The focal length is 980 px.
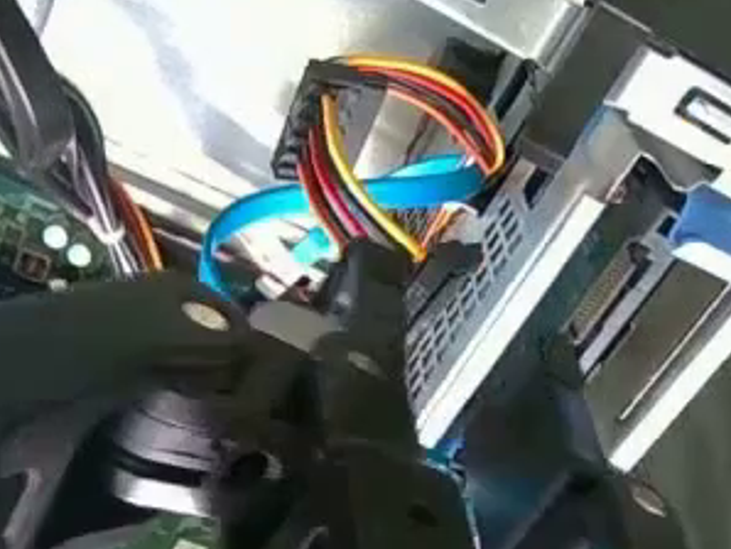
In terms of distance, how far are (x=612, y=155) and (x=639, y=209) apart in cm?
1.2

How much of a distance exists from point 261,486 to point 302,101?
95 mm

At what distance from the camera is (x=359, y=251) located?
153 mm

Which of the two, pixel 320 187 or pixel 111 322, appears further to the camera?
pixel 320 187

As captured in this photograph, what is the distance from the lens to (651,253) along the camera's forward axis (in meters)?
0.189

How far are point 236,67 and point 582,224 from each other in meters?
0.171

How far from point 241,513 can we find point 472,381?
0.362 feet

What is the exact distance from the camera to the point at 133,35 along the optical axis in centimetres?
32.5

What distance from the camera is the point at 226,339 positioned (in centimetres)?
11.0

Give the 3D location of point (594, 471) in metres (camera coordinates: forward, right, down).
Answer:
(0.123, 0.030, 0.025)

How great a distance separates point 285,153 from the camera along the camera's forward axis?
191 mm

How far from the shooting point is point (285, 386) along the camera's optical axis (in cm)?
11.5

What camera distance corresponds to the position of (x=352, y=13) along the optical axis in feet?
1.056

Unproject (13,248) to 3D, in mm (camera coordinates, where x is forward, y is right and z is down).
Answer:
(338, -120, -8)

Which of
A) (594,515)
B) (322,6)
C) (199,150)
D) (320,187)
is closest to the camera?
(594,515)

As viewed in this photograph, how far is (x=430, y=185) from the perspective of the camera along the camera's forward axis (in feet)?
0.777

